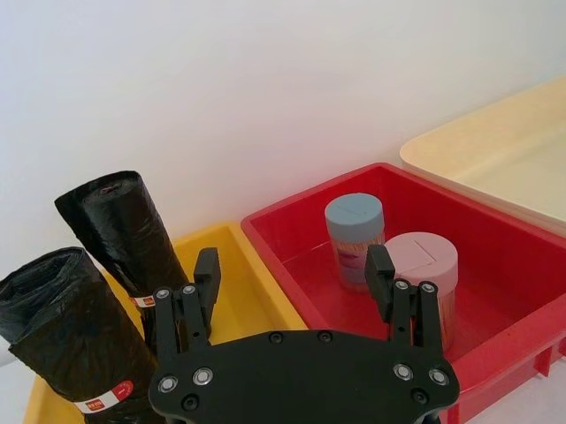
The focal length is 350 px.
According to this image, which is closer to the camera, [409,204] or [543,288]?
[543,288]

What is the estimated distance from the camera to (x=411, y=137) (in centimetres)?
47.1

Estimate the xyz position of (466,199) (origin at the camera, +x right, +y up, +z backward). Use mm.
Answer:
(163, 13, -307)

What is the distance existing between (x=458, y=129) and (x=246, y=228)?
1.032 feet

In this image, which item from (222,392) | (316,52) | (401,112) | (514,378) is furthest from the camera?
(401,112)

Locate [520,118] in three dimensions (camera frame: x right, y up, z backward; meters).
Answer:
(0.348, 0.138, -0.503)

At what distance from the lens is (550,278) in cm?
24.6

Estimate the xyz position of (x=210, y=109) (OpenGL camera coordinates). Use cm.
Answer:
(-6.9, 10.1, -33.9)

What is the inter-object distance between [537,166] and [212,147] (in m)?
0.417

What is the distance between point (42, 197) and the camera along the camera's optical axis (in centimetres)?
29.8

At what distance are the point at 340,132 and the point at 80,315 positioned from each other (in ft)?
1.107

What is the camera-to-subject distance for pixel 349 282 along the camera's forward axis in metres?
0.324

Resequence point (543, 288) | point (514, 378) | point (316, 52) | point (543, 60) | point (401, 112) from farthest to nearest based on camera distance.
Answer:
point (543, 60) → point (401, 112) → point (316, 52) → point (543, 288) → point (514, 378)

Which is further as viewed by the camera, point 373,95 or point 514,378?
point 373,95

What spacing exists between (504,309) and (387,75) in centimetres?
28.7

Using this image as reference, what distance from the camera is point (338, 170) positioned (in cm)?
43.5

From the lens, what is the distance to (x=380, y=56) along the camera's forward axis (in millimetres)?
404

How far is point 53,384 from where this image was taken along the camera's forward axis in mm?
170

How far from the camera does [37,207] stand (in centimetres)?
29.8

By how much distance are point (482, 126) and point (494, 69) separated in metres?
0.094

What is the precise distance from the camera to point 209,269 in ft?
0.530

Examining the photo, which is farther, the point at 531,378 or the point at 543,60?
the point at 543,60

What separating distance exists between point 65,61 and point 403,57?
14.08 inches
